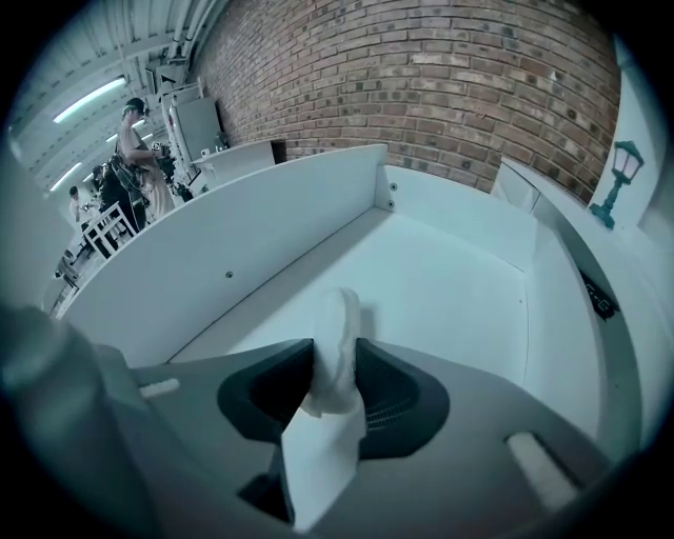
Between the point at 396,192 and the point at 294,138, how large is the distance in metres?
1.169

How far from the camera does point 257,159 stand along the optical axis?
99.0 centimetres

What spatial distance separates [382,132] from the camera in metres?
0.626

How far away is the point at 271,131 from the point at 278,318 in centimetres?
159.7

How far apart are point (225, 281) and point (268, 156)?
51.93 inches

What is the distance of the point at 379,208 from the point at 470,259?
18.2 cm

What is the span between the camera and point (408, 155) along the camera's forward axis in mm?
628

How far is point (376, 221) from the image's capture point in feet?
0.865

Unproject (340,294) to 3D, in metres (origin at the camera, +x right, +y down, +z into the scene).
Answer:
(0.002, 0.021, 0.112)

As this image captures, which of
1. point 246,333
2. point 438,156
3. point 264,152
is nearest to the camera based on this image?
point 246,333

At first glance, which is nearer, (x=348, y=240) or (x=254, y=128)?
(x=348, y=240)

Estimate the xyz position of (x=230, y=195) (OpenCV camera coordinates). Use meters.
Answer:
(-0.088, -0.057, 0.110)

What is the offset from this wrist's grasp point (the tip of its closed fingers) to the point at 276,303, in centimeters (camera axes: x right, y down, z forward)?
(-5.9, -1.1, 5.6)

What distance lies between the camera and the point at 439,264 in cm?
18.9

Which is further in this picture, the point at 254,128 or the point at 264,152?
the point at 254,128

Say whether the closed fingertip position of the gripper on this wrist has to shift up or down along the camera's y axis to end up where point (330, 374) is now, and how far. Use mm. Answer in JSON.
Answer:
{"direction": "down", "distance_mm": 19}

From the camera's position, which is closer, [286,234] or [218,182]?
[286,234]

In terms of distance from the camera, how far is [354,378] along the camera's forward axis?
9.3cm

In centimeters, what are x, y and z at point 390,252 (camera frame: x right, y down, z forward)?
(7.2, -1.7, 21.0)

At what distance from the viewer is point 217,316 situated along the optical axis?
144mm

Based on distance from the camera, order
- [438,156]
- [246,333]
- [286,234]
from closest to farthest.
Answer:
[246,333] → [286,234] → [438,156]

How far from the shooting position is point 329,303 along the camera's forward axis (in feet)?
0.359

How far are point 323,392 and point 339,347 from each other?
1.32 inches

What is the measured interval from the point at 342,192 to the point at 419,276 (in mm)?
154

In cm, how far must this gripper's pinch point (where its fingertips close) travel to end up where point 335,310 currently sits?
2.3

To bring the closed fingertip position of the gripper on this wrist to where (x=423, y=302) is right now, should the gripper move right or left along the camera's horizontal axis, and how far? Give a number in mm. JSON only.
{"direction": "right", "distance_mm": 99}

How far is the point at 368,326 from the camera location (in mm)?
141
